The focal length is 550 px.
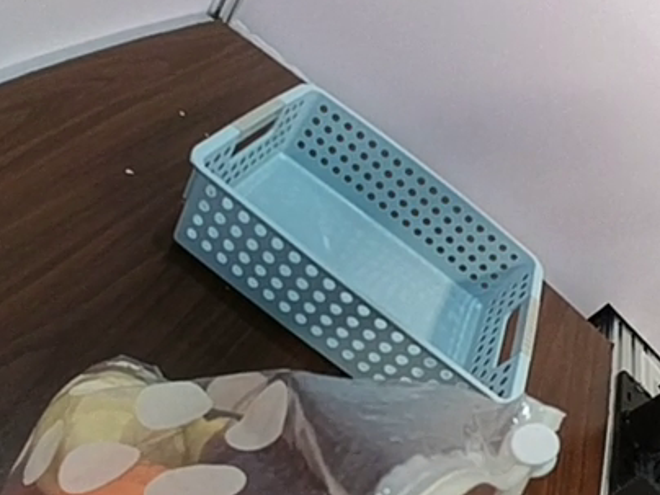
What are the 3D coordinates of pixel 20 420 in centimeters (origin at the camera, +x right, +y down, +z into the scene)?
(-18.2, 9.6, 27.5)

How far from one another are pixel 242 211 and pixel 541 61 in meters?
0.445

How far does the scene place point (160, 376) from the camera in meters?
0.338

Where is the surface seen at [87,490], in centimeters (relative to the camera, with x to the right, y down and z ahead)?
(-9.1, 8.7, 17.6)

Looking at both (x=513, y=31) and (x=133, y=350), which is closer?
(x=133, y=350)

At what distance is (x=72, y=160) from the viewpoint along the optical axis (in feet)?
1.385

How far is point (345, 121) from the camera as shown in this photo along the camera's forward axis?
527mm

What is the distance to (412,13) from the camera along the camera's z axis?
650 mm

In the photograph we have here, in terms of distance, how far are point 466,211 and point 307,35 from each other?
0.362 m

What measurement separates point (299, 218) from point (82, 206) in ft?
0.652

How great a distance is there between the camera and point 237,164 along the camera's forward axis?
1.507ft

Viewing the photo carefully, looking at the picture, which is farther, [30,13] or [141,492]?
[30,13]

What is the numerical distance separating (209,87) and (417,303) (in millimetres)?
325

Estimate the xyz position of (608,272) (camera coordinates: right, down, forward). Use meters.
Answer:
(0.387, 0.029, 0.698)

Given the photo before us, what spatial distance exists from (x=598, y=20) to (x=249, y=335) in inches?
20.65

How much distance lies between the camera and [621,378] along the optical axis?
610 mm

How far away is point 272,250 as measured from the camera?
1.229 ft

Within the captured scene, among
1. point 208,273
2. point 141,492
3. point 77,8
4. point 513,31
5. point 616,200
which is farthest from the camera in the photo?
point 616,200

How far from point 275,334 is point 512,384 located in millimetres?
181

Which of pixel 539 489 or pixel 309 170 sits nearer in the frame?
pixel 539 489

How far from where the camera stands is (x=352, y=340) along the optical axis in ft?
1.269

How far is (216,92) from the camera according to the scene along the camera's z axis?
0.587 metres

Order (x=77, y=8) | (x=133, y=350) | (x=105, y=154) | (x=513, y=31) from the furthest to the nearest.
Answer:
1. (x=513, y=31)
2. (x=77, y=8)
3. (x=105, y=154)
4. (x=133, y=350)
